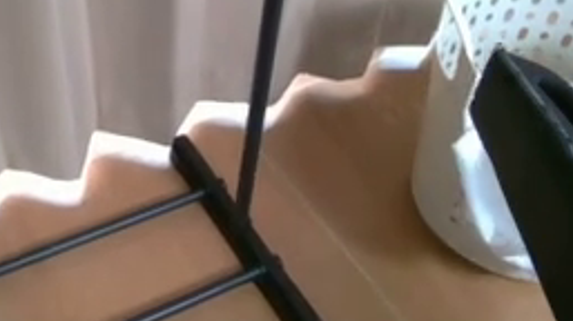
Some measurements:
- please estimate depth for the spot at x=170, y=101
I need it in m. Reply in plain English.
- The camera sees the spot at x=170, y=101 at a depth of 1.161 m.
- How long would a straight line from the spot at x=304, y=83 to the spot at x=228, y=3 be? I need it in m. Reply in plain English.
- The real-world distance between the spot at x=304, y=83 and the spot at x=228, y=3 is approximately 0.298 m.
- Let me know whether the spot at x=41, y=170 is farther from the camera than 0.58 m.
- yes
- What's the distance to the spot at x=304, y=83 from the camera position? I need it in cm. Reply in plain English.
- In this image, the depth of the spot at x=304, y=83 is roughly 140.9 cm.
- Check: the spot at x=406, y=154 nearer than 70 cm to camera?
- no
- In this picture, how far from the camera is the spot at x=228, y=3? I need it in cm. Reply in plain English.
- Seen from the camera, the spot at x=228, y=3 lies at a depth of 115.9 cm.
